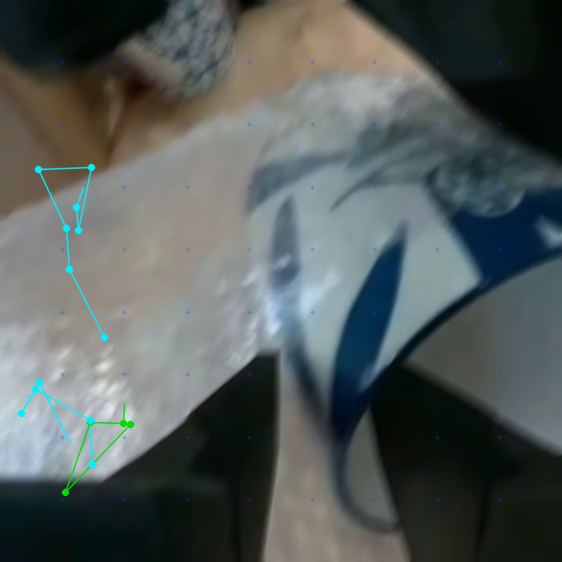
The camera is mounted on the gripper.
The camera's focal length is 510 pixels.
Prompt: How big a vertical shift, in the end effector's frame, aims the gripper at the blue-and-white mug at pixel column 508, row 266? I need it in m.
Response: 0.029 meters up

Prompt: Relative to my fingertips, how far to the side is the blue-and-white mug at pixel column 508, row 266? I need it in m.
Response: 0.030 meters right

